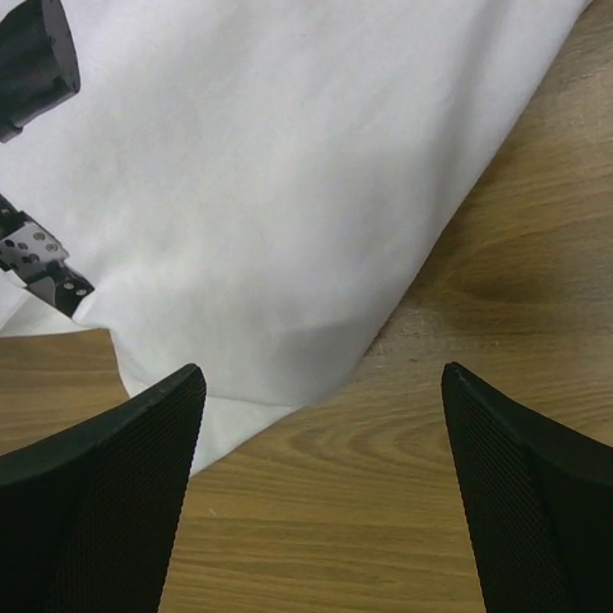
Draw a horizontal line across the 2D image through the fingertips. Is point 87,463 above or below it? below
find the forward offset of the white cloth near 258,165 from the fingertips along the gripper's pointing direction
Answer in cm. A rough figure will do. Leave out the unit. 5
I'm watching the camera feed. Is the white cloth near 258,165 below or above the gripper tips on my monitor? above
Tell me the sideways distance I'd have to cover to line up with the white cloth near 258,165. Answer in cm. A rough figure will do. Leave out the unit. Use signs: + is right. -2
